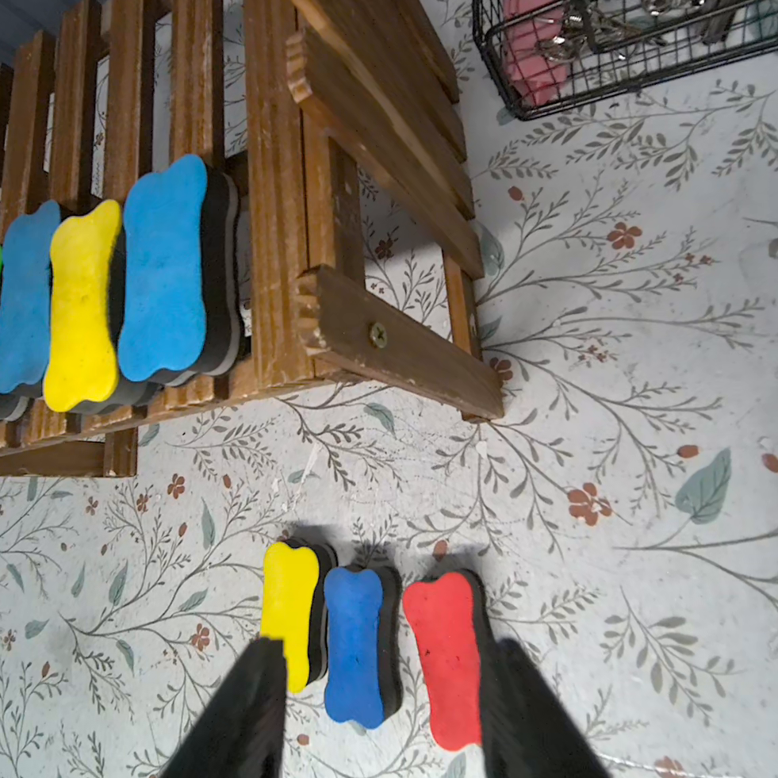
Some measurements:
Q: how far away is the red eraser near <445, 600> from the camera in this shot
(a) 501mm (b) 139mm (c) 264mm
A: (c)
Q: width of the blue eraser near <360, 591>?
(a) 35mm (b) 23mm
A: (a)
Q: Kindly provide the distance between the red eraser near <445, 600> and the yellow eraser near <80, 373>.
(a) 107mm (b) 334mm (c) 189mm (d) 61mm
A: (c)
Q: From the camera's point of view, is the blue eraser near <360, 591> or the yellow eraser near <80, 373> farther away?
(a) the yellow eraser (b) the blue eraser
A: (b)
